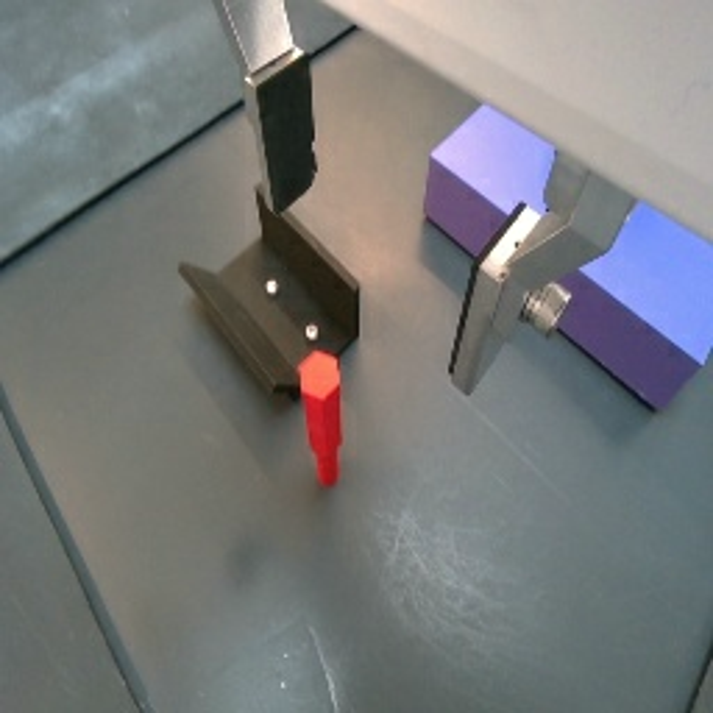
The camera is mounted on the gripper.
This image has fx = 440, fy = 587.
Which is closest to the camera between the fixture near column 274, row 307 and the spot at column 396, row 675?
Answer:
The spot at column 396, row 675.
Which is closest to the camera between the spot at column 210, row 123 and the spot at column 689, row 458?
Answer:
The spot at column 689, row 458.
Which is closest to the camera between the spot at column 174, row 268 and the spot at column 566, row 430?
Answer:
The spot at column 566, row 430.
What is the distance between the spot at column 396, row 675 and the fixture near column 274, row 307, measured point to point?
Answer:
Roughly 221 millimeters.
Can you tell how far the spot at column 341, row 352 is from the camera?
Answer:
Roughly 346 millimeters.
